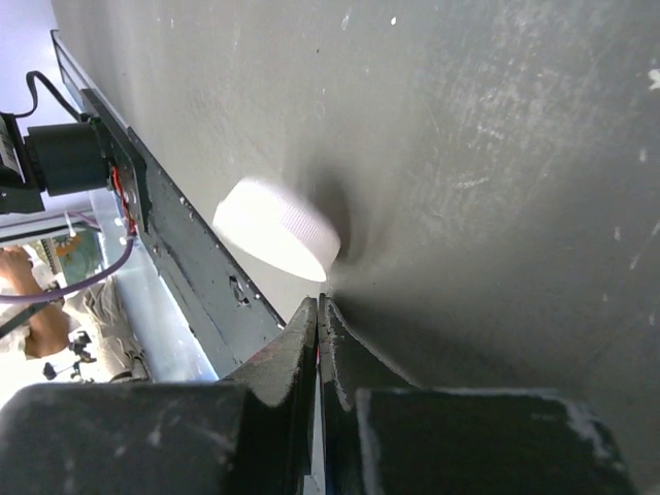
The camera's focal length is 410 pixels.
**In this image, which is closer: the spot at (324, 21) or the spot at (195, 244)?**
The spot at (324, 21)

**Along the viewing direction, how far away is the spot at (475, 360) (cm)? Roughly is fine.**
About 10 cm

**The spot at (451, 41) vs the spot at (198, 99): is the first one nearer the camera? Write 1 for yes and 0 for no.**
1

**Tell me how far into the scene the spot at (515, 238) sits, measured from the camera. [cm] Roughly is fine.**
About 8 cm

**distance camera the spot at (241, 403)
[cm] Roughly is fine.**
About 3 cm

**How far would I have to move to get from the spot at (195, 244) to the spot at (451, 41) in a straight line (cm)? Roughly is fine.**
About 22 cm

